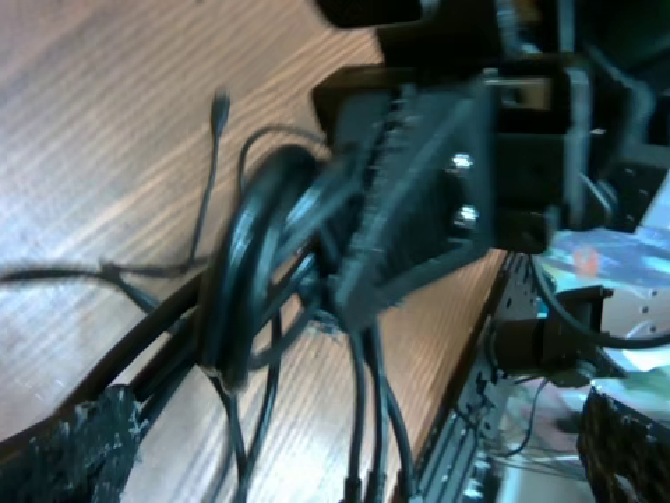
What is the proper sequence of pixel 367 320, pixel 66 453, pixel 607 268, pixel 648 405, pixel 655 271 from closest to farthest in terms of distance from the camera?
pixel 66 453
pixel 367 320
pixel 655 271
pixel 607 268
pixel 648 405

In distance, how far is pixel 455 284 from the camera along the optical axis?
1.778 feet

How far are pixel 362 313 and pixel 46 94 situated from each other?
0.332 metres

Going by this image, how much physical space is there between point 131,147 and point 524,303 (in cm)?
46.2

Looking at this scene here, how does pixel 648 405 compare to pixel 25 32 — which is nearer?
pixel 25 32

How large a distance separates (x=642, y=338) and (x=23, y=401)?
453mm

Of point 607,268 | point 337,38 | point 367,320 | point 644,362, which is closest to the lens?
point 367,320

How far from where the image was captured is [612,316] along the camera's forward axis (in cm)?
38.7

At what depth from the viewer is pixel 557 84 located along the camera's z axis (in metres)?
0.141

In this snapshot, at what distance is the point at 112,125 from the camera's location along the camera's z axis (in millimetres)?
365

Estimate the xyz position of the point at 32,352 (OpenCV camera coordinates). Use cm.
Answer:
(-19.5, 6.6, 30.6)

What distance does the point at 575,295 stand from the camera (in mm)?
430

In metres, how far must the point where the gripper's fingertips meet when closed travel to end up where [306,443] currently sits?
0.329

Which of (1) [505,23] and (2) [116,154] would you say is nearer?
(1) [505,23]

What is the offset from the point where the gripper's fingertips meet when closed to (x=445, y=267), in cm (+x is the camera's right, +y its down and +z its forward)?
(3.3, -2.8, 5.9)

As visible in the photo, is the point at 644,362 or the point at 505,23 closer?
the point at 505,23

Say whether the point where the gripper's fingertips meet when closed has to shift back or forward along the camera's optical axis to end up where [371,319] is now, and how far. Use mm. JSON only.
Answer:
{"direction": "forward", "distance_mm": 42}

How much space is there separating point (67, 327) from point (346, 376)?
23.3 cm

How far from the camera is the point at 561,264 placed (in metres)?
1.122

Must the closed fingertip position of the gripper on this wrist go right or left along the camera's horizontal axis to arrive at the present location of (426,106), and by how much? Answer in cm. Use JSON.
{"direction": "right", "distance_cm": 2.3}

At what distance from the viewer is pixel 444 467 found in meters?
0.448

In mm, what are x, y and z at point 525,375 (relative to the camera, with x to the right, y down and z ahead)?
(208, 135, 480)

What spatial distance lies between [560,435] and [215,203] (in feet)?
5.586

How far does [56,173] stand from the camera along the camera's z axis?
33.6 cm

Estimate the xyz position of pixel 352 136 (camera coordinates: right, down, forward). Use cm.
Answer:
(0.6, -3.7, 14.8)

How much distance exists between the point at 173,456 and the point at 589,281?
1079mm

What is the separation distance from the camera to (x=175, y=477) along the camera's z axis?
334mm
